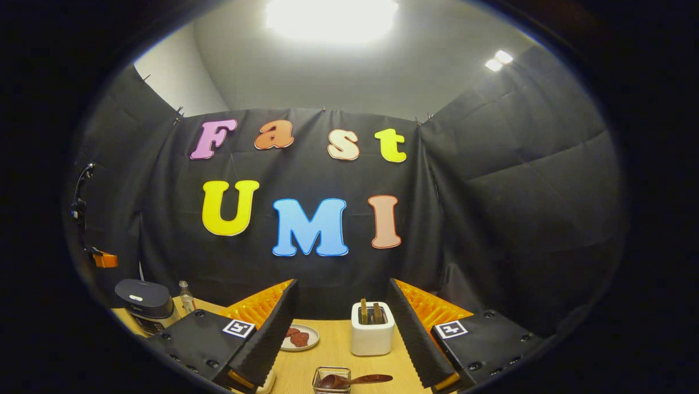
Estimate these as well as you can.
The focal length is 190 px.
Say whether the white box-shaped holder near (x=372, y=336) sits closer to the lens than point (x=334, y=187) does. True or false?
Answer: true
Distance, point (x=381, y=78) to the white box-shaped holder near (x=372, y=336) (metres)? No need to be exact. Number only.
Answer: 2.85
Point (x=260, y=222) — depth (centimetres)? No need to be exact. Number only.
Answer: 85
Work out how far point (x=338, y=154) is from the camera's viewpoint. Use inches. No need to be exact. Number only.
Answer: 43
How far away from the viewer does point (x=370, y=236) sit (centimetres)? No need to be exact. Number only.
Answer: 95
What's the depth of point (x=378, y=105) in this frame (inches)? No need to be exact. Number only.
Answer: 100
